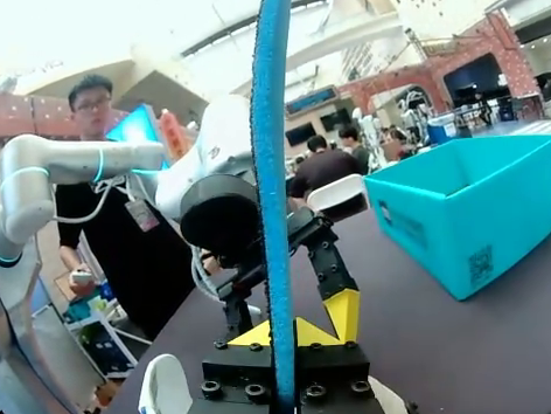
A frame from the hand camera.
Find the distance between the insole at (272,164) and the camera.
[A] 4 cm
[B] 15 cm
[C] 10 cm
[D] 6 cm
[D] 6 cm

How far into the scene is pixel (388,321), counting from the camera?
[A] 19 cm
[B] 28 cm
[B] 28 cm

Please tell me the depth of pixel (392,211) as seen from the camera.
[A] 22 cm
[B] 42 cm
[B] 42 cm

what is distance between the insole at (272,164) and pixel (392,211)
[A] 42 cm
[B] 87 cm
[A] 42 cm

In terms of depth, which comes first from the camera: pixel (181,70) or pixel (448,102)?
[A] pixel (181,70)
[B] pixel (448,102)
[B] pixel (448,102)

